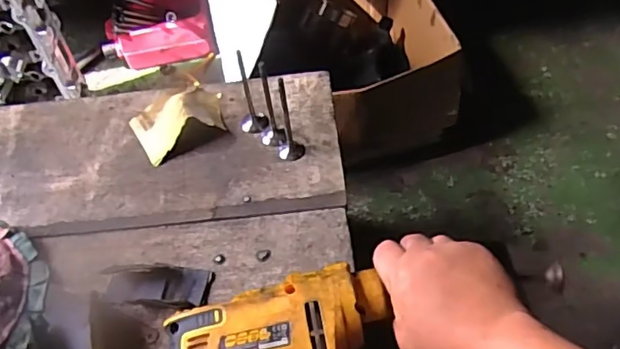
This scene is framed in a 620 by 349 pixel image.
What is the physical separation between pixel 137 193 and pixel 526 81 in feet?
2.56

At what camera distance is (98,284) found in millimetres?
505

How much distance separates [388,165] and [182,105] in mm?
453

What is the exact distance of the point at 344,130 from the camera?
80.7cm

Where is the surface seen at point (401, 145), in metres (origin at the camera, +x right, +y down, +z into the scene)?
(0.154, -0.049, 0.920)

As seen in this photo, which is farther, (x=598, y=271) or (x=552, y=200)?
(x=552, y=200)

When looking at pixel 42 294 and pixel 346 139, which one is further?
pixel 346 139

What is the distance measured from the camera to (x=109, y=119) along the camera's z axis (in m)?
0.64

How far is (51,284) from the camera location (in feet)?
1.69

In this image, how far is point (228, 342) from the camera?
1.354 feet

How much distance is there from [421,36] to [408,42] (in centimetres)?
8.0

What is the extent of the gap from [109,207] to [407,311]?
330 millimetres

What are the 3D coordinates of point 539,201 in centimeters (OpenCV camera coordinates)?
(37.4, 4.4, 89.6)

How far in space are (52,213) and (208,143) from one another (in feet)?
0.58

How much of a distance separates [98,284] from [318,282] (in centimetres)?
21.4

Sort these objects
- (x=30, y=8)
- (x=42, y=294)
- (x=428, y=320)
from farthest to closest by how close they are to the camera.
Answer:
(x=30, y=8), (x=42, y=294), (x=428, y=320)

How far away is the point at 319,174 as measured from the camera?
57.9 cm

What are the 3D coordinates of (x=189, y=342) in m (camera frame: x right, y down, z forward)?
(-0.092, 0.129, 0.420)

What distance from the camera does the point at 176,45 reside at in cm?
108.3

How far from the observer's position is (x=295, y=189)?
22.52 inches

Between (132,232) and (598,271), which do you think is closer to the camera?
(132,232)

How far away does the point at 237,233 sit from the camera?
54.0cm

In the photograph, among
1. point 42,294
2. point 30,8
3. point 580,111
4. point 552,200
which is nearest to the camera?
point 42,294
